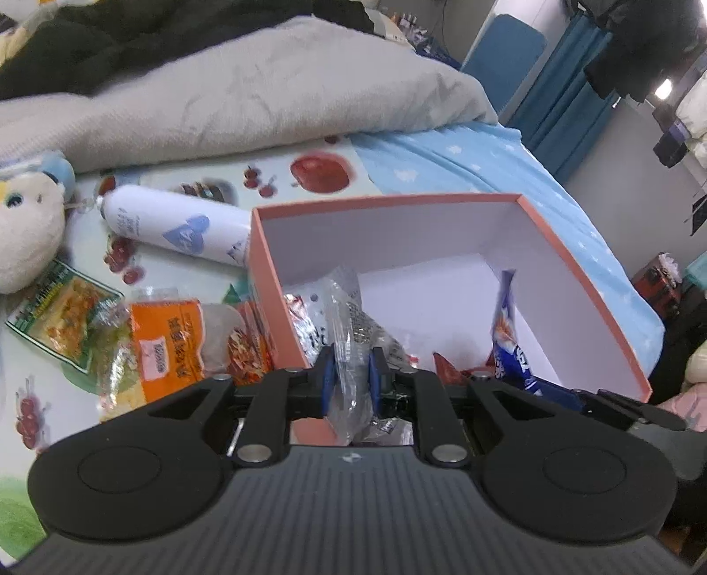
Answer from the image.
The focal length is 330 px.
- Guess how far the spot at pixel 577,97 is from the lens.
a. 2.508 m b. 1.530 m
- b
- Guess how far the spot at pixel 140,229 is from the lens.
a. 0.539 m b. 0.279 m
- b
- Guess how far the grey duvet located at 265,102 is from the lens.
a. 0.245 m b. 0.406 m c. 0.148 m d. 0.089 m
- b
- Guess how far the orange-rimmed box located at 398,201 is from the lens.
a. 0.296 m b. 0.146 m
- a
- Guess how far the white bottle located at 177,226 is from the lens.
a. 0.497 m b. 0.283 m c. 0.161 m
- b
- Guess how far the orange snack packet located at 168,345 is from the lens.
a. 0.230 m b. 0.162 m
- a
